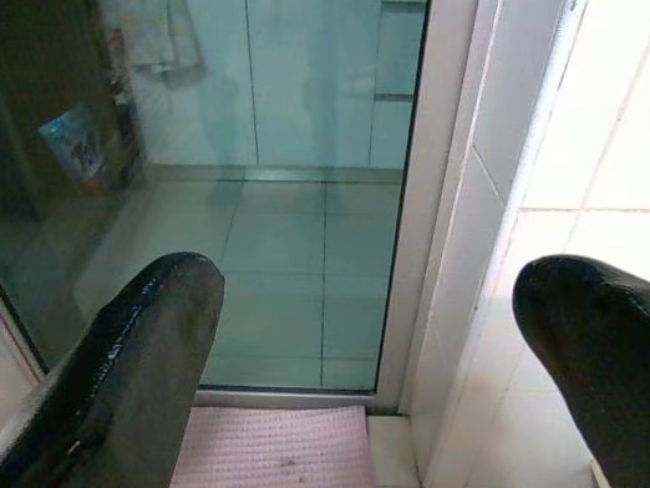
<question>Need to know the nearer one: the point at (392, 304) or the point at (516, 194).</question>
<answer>the point at (516, 194)</answer>
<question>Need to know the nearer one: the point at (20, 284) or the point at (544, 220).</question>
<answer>the point at (544, 220)</answer>
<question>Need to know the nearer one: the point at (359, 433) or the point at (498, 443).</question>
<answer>the point at (498, 443)</answer>
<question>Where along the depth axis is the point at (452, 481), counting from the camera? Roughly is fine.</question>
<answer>~31 inches</answer>
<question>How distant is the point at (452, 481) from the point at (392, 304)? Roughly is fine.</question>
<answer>~12 inches</answer>
